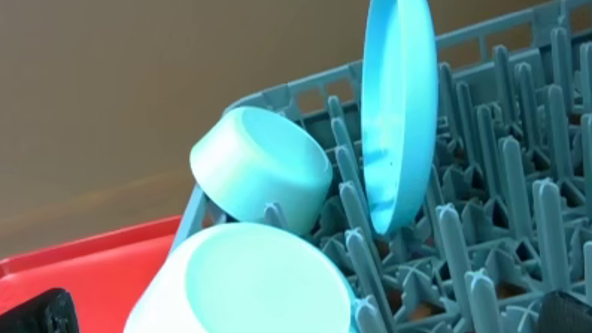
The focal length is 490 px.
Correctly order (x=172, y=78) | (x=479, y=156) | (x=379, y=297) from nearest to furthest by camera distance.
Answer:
(x=379, y=297)
(x=479, y=156)
(x=172, y=78)

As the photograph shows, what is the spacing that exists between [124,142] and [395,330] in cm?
48.7

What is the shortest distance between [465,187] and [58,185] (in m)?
0.572

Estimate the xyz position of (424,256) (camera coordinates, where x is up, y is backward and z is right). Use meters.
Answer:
(-0.066, -0.359, 0.095)

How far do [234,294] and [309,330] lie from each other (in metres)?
0.037

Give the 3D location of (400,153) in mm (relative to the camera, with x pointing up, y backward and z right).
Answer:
(8, -286, 62)

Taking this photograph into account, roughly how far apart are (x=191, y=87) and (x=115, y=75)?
0.324 feet

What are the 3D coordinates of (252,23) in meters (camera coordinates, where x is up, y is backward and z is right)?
(0.174, -0.580, -0.052)

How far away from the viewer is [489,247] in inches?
13.30

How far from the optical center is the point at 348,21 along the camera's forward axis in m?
0.573

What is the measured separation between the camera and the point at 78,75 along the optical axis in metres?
0.623

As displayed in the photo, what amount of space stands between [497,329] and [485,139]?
0.200 m

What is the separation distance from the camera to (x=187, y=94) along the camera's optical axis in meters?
0.630

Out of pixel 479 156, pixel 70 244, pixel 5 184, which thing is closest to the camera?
pixel 479 156

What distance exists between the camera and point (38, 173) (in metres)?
0.698

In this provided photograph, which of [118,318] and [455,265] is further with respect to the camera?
[118,318]

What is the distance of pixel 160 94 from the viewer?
0.630 meters

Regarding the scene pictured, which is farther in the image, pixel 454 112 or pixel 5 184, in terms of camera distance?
pixel 5 184

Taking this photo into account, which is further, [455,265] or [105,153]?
[105,153]

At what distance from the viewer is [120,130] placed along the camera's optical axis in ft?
2.161

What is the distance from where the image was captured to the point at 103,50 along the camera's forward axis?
605 mm

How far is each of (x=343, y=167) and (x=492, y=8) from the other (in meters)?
0.293

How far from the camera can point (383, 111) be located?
1.350 ft
